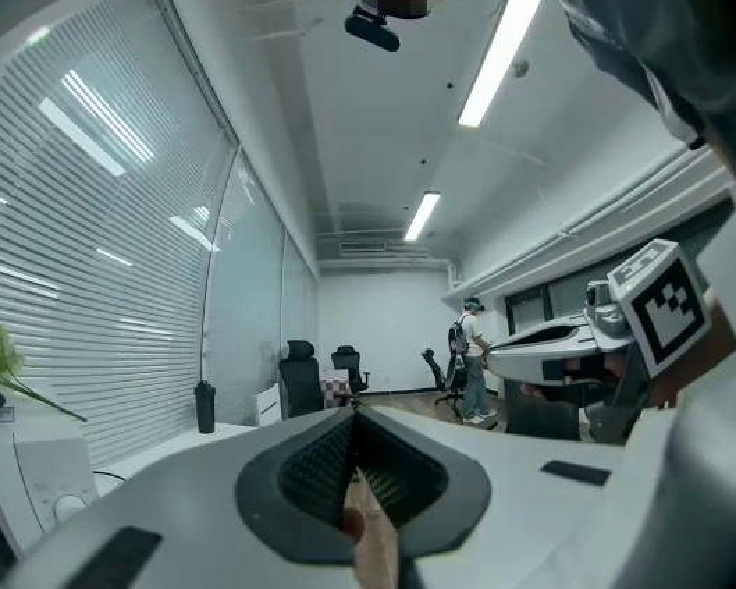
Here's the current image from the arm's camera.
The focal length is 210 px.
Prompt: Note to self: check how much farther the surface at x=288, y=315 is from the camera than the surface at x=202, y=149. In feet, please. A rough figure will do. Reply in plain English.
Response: The front-to-back separation from the surface at x=202, y=149 back to the surface at x=288, y=315 is 4 feet.

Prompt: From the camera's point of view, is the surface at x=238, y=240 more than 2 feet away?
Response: Yes

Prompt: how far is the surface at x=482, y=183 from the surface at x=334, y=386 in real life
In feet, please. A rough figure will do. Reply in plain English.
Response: Taking depth into account, the surface at x=334, y=386 and the surface at x=482, y=183 are 11 feet apart.

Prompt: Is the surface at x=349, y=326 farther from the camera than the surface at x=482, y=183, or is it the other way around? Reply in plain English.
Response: For the surface at x=349, y=326 versus the surface at x=482, y=183, the deeper object is the surface at x=349, y=326.

